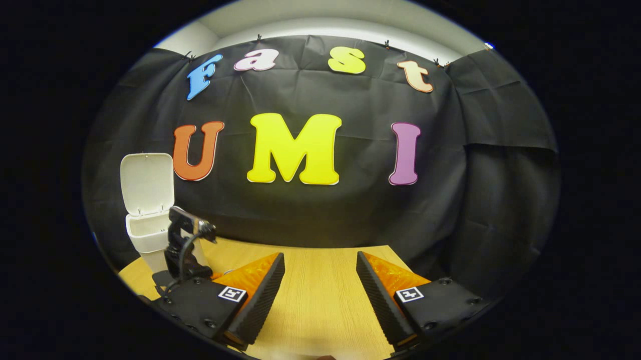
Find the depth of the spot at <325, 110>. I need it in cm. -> approx. 57 centimeters
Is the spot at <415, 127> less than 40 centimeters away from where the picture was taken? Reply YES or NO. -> NO
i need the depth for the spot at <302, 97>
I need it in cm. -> approx. 56 centimeters
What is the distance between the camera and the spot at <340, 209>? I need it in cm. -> approx. 64 centimeters
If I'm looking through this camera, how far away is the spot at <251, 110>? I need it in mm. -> approx. 560 millimeters
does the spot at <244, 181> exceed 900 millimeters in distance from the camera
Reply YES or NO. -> NO
